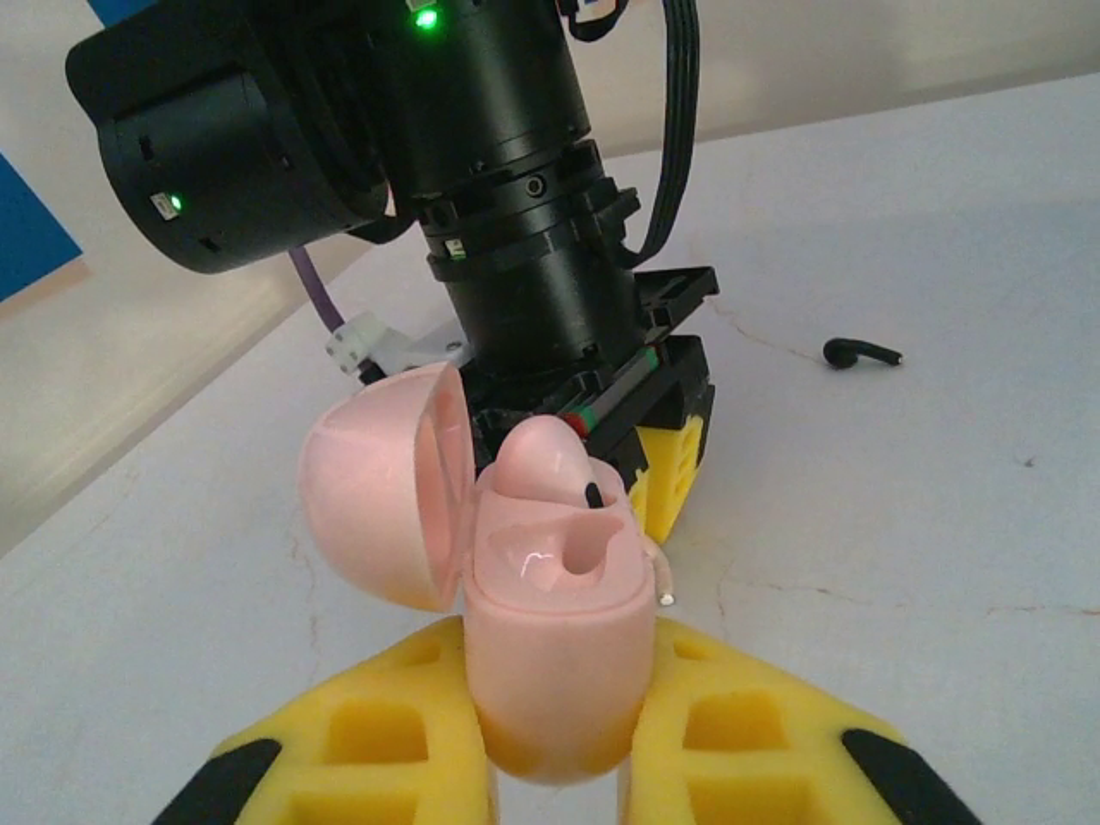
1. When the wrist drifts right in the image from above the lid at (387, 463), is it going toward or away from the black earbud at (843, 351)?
toward
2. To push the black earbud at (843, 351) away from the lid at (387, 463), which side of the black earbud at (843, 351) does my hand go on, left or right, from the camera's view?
left
